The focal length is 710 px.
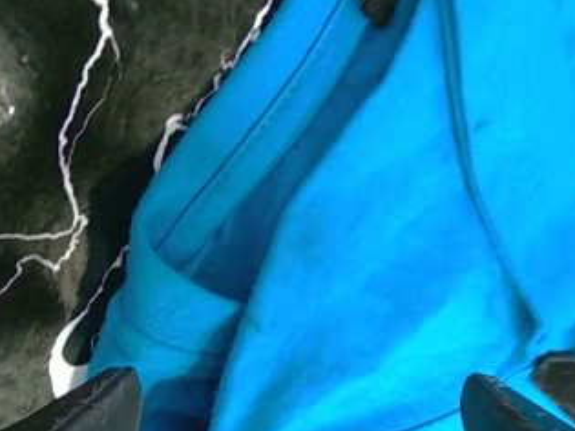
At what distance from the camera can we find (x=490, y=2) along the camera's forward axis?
6.55 inches

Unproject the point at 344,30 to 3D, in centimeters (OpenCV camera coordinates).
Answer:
(1.3, -4.1, 16.5)

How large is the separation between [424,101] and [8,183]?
94mm

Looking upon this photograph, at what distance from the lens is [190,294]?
0.15 m

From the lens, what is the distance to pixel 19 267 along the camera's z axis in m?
0.15

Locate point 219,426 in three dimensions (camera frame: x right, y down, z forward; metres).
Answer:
(-0.016, 0.049, 0.161)

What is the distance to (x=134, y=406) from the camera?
142 millimetres

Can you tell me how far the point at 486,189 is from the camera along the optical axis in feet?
0.63

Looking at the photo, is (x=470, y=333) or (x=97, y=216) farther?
(x=470, y=333)

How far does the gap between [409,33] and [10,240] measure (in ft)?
0.31

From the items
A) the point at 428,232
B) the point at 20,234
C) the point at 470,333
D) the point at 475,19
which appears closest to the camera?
the point at 20,234

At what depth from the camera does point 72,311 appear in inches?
6.15

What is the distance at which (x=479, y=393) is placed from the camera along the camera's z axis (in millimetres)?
135

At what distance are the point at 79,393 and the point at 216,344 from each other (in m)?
0.04

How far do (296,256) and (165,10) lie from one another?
0.196 ft

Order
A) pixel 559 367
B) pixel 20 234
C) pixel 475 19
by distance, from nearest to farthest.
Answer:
pixel 20 234 < pixel 475 19 < pixel 559 367

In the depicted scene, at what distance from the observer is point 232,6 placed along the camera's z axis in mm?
153

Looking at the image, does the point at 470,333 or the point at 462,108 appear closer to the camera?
the point at 462,108

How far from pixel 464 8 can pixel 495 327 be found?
100 millimetres

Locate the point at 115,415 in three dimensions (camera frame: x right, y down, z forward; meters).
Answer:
(-0.031, 0.037, 0.128)

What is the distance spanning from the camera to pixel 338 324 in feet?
0.58

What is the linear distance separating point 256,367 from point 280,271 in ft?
0.08

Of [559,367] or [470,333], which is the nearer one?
[470,333]
